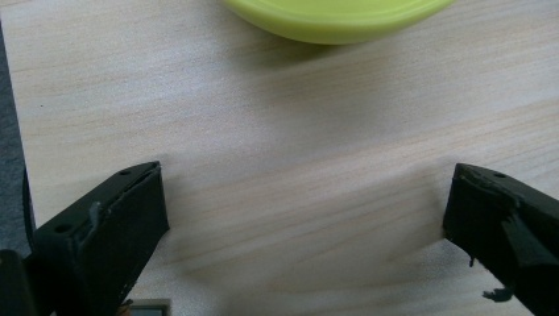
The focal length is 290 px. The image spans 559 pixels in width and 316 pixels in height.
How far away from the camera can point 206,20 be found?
0.104 metres

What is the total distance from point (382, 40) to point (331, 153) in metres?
0.046

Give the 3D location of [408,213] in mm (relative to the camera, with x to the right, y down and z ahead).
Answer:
(44, 19, 98)

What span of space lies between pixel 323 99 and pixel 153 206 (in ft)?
0.212

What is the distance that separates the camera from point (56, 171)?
9.9cm

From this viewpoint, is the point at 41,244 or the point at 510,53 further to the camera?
the point at 510,53

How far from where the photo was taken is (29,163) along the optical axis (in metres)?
0.099

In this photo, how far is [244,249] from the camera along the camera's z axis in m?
0.097

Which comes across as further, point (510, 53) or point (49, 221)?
point (510, 53)

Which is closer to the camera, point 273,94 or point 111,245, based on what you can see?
point 111,245

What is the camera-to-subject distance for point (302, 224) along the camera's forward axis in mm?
97

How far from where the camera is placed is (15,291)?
48mm

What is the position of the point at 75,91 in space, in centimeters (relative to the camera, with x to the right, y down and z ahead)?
(-7.3, -2.4, 10.1)

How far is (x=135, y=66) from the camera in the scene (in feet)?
0.335

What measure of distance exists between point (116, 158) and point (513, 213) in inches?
4.57

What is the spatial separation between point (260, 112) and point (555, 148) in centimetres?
10.4

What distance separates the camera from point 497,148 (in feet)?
0.326

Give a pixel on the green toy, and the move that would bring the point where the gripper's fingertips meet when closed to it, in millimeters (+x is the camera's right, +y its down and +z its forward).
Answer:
(336, 16), offset (2, -37, -54)
